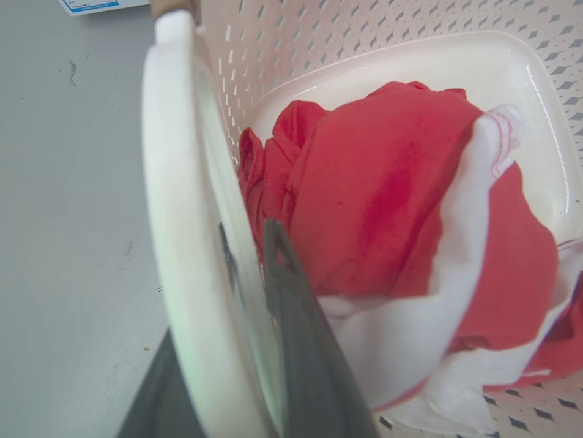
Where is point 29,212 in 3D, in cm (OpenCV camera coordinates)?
(-39.1, -0.8, 40.1)

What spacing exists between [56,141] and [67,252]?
17.4cm

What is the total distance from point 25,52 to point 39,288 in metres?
0.38

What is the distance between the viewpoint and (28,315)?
15.20 inches

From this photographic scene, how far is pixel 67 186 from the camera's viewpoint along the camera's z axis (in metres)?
0.41

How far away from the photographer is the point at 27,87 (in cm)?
41.7

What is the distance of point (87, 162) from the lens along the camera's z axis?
0.42 m

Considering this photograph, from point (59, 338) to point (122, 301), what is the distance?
4.07 inches

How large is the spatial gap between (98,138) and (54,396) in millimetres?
378

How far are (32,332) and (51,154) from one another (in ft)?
0.87

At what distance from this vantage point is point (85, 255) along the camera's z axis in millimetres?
404

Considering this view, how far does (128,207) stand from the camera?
418 mm

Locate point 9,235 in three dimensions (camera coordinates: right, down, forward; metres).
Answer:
(-0.419, 0.026, 0.394)

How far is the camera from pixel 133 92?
0.44 m

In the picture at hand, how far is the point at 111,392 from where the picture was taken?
0.39 m

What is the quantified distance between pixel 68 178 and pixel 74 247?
0.11 m

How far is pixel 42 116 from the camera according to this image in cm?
41.7

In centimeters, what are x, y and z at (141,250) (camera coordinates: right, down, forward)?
(-21.7, 4.6, 41.3)
